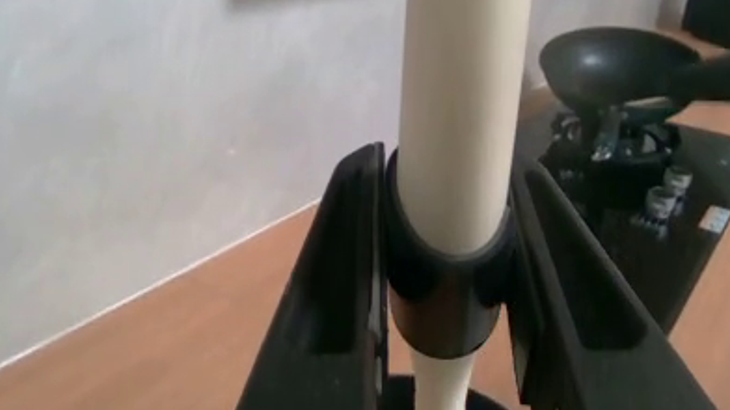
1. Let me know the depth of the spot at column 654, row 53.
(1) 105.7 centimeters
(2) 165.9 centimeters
(1)
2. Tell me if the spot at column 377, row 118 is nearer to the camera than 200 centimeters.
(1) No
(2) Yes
(2)
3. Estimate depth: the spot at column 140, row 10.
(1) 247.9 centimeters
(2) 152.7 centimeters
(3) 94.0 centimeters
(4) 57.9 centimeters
(4)
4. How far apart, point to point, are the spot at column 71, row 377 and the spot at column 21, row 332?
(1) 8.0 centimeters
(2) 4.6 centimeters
(1)
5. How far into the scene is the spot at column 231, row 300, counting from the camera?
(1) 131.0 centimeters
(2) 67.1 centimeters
(2)
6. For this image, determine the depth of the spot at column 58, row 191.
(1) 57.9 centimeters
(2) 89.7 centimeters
(1)
